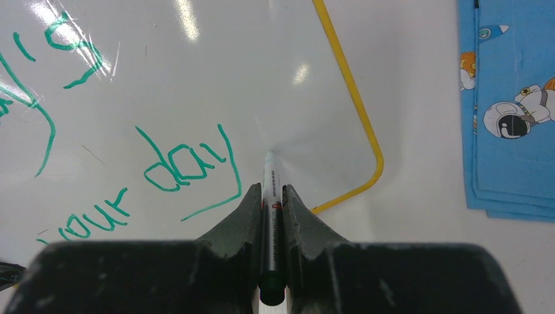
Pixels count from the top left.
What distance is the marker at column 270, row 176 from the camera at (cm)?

15.9 cm.

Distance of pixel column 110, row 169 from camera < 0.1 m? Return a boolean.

False

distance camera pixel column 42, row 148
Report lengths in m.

0.210 m.

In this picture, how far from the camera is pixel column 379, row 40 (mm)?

329 mm.

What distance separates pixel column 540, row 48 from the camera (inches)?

10.1 in.

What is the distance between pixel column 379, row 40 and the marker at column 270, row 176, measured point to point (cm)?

25.7 cm.

